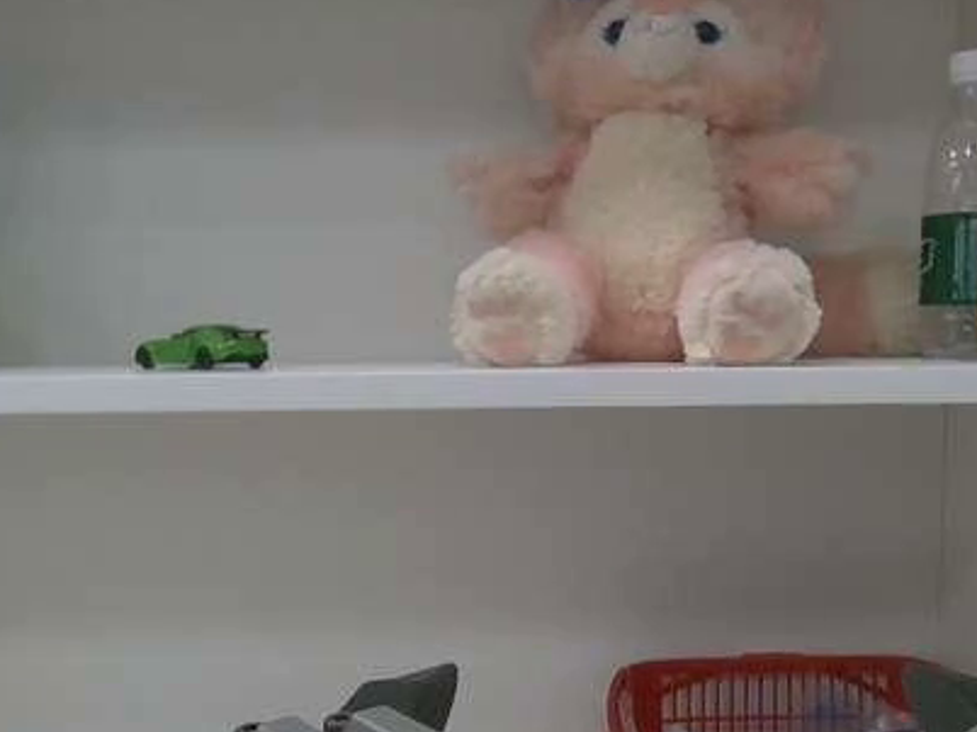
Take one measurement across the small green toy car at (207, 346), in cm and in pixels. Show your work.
Actual size ≈ 7.6 cm
Opposite edges: (139, 346), (268, 346)
Apparent size = 268 − 139 = 129 px
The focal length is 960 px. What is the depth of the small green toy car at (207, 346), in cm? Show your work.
Depth = focal length × actual size / apparent size = 960 × 7.6 / 129 = 56.6 cm
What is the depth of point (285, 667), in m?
0.732
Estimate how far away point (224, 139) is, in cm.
67.7
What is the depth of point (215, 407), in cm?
46.7
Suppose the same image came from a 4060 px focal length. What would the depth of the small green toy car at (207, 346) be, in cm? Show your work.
Depth = focal length × actual size / apparent size = 4060 × 7.6 / 129 = 239.2 cm
